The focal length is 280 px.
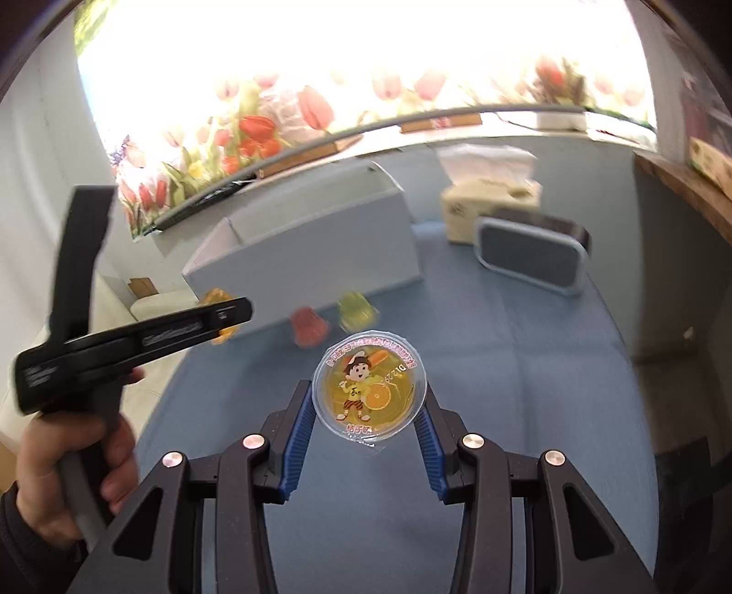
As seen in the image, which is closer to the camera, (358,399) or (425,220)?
(358,399)

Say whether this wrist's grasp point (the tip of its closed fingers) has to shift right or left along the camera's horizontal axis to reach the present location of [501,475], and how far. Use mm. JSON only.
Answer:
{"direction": "right", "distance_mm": 37}

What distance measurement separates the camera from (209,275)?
30.9cm

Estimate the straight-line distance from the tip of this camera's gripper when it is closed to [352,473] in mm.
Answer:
106

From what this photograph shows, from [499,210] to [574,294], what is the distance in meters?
0.133

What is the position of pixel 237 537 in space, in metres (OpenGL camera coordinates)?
(-0.026, -0.047, -0.041)

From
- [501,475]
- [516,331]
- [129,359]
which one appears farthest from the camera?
[516,331]

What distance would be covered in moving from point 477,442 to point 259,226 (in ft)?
1.640

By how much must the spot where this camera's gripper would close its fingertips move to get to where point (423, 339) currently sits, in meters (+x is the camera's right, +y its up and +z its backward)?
(0.060, 0.013, -0.145)

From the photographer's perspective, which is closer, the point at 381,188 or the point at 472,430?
the point at 472,430

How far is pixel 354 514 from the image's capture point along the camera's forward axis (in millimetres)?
167

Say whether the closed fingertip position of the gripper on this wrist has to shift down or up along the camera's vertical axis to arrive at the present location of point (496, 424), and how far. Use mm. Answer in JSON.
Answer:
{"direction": "down", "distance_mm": 47}

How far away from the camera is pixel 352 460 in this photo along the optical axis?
7.92 inches

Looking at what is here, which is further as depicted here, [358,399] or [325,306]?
[325,306]

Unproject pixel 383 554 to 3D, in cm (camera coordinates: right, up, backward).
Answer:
(1.5, -16.1, -13.9)

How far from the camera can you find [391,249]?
0.320 m

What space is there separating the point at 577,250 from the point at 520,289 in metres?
0.084

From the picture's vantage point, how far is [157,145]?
48.4 centimetres

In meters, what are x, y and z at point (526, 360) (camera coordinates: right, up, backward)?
(0.146, -0.040, -0.216)

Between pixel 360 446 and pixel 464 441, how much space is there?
152 mm

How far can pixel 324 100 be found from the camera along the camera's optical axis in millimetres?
413

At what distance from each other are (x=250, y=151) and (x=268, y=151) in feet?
0.140

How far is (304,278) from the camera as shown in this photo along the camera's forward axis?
331mm

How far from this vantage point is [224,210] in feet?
2.163

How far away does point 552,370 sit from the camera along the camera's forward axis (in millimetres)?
199

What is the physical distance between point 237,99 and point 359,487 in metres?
0.672

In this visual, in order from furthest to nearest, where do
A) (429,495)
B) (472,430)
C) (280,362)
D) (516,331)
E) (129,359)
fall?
(280,362)
(516,331)
(472,430)
(429,495)
(129,359)
